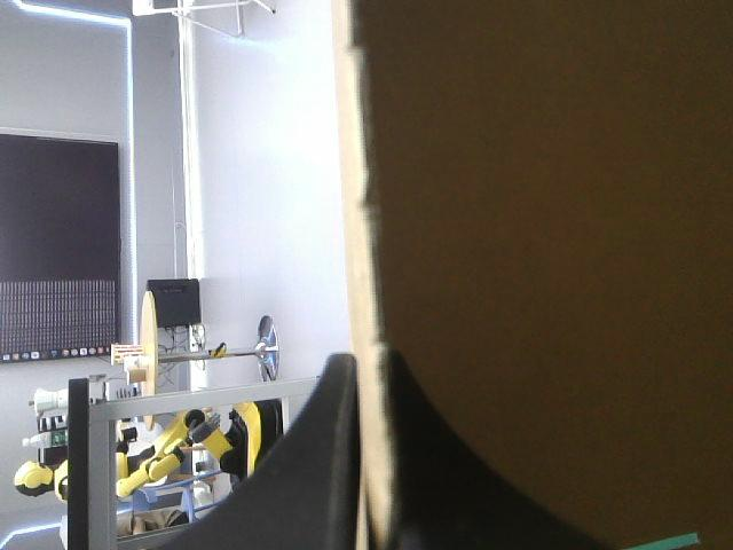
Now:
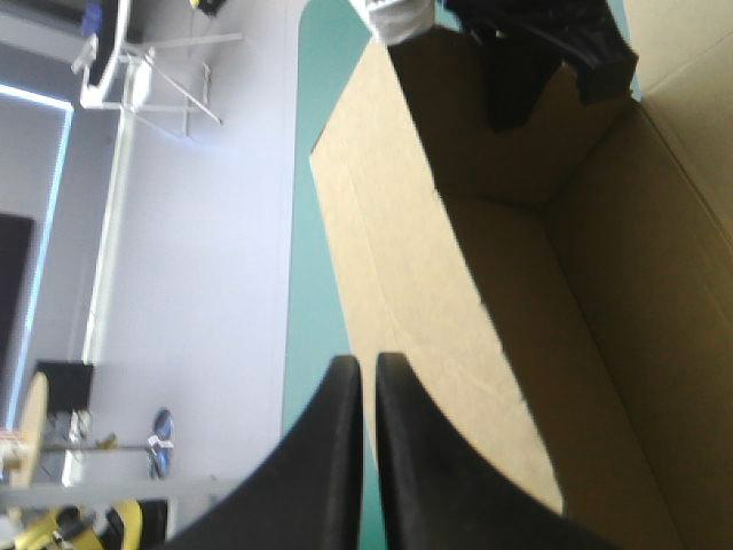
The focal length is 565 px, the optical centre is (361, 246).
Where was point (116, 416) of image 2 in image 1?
[225, 325]
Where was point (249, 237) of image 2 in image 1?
[319, 134]
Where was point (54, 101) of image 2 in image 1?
[112, 19]
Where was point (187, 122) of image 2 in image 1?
[240, 16]
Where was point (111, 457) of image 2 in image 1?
[227, 363]
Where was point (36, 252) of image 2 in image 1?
[125, 178]
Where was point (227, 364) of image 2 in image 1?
[316, 266]
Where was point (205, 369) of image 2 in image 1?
[296, 273]
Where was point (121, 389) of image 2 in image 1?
[225, 298]
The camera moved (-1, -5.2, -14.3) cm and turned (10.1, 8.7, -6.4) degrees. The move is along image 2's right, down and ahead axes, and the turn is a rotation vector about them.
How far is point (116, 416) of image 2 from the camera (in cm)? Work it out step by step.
Same point in image 1: (225, 325)
Lens distortion: small
With the camera's turn undone = (225, 325) rotated by (-10.1, -8.7, 6.4) degrees = (107, 415)
Shift in x = 107 − 116 = -9 px, too small to triangulate
Estimated depth ≈ 385.9 cm
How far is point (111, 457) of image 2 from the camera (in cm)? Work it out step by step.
Same point in image 1: (227, 363)
Lens distortion: small
With the camera's turn undone = (227, 363) rotated by (-10.1, -8.7, 6.4) degrees = (102, 458)
Shift in x = 102 − 111 = -9 px, too small to triangulate
Estimated depth ≈ 374.6 cm
